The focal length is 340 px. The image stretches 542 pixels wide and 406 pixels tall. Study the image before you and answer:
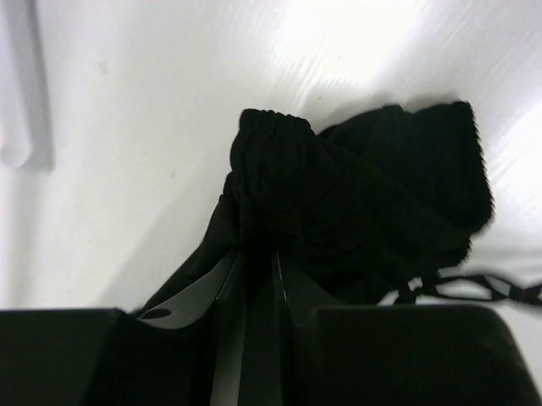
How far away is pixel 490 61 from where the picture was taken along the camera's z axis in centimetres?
17.6

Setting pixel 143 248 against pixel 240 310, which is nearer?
pixel 240 310

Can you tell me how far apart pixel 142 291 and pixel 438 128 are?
11.59 inches

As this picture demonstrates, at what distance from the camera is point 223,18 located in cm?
20.7

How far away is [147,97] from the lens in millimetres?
244

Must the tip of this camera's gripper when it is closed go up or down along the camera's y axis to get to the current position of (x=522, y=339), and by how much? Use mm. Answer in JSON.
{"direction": "down", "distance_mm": 74}

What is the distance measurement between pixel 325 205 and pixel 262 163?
0.04 metres

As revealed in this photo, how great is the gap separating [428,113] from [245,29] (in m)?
0.12

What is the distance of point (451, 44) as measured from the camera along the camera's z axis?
178mm

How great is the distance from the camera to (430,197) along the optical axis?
19.1 cm

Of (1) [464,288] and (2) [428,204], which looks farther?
(1) [464,288]

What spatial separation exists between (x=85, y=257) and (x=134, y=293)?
0.06m

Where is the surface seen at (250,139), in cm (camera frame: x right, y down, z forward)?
(-1.0, -3.0, 15.4)

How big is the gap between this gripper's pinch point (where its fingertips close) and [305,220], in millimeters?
30

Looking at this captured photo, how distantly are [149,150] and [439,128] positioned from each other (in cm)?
20.5

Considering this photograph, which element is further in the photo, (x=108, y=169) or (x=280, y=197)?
(x=108, y=169)

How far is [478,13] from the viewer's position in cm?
16.9

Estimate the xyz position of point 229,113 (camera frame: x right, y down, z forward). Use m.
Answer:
(-0.029, -0.063, 0.230)

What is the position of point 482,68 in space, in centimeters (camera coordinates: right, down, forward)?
(11.3, -7.4, 17.8)

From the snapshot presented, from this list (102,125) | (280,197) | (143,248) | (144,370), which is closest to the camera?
(144,370)

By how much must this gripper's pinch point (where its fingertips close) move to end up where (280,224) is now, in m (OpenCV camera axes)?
(0.009, -0.011, 0.003)

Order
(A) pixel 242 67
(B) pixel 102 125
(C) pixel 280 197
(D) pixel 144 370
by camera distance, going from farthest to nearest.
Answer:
(B) pixel 102 125 > (A) pixel 242 67 > (C) pixel 280 197 > (D) pixel 144 370

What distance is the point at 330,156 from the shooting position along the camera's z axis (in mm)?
172

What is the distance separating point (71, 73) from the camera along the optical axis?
0.836 ft

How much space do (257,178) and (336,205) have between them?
1.82 inches

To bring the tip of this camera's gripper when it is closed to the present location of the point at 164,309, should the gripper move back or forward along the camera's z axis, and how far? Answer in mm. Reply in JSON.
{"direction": "back", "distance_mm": 71}

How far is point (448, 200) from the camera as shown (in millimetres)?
189
